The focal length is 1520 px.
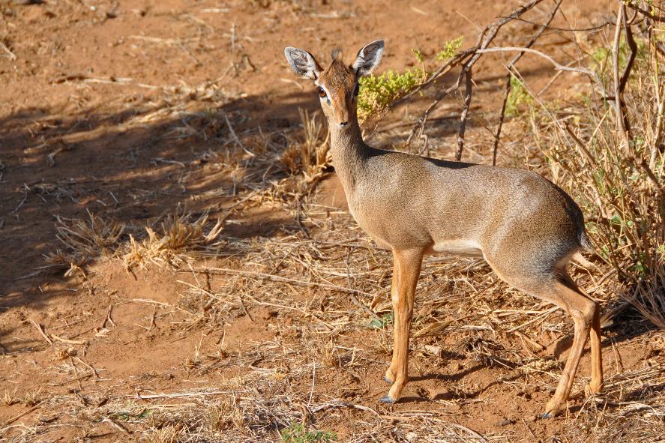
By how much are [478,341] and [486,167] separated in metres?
1.78

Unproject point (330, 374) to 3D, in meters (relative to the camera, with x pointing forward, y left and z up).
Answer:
(11.64, 0.02, -1.17)

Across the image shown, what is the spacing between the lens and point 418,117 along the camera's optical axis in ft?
63.2

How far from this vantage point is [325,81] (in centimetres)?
1050

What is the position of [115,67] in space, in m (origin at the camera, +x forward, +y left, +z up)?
(22.36, 3.19, 2.26)

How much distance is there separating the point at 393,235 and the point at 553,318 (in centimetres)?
222

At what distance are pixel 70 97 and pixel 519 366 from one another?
11.3 meters

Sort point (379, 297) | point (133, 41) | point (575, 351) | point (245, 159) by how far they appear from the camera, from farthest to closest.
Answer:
point (133, 41), point (245, 159), point (379, 297), point (575, 351)

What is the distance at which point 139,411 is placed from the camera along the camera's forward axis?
35.9 ft

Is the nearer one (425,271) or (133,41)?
(425,271)

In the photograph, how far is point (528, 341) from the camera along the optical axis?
39.5 feet

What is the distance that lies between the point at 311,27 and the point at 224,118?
14.2 feet

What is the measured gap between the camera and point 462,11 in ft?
78.8

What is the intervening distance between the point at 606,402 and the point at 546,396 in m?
0.67

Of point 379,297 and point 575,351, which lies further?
point 379,297

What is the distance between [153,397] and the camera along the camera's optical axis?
11.3 m

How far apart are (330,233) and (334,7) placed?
9994 mm

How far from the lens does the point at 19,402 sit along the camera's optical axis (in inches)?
453

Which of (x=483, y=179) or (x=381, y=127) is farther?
(x=381, y=127)

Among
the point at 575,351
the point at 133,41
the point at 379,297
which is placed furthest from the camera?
the point at 133,41

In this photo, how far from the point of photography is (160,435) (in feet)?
32.9

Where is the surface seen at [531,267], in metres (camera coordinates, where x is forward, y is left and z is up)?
(10.03, -1.32, -0.30)

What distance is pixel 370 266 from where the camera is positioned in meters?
14.3
